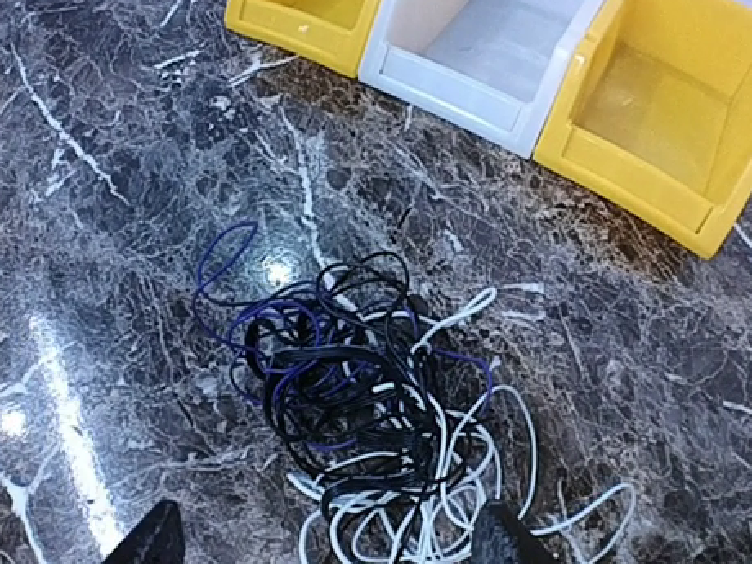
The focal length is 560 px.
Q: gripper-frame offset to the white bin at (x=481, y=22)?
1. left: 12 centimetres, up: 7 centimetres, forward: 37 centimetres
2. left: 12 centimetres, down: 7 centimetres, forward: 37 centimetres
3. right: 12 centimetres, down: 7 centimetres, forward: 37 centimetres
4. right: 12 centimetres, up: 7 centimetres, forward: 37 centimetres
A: 4
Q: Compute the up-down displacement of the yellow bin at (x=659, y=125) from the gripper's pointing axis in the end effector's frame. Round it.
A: up: 2 centimetres
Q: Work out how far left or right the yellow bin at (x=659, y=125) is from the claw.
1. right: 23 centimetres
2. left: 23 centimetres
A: 1
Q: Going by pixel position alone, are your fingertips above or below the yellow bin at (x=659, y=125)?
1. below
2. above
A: 1
